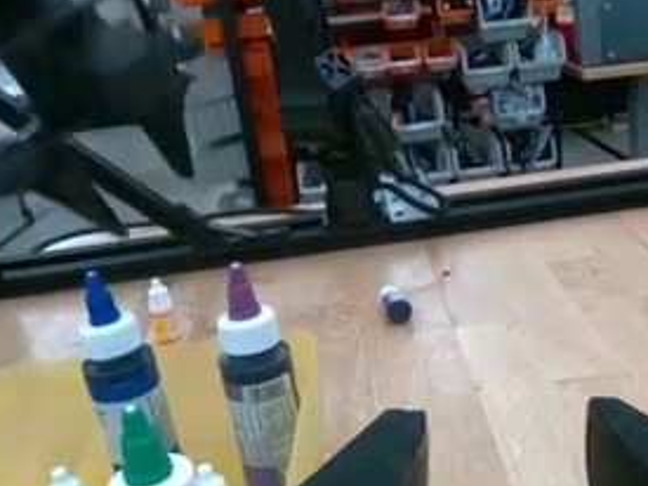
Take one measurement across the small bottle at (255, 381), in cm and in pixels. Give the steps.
Real size ≈ 3.3 cm
Edges: (223, 387), (293, 375)
Size in pixels = sqrt((293 - 223)^2 + (387 - 375)^2) = 71 px
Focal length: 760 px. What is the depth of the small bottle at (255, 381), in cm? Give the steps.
Distance from the camera = focal length * real size / size in pixels = 760 * 3.3 / 71 = 35.3 cm
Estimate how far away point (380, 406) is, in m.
0.459
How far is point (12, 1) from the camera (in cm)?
41.6
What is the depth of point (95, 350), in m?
0.365
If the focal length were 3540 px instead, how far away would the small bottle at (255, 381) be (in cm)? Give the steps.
Distance from the camera = focal length * real size / size in pixels = 3540 * 3.3 / 71 = 164.5 cm
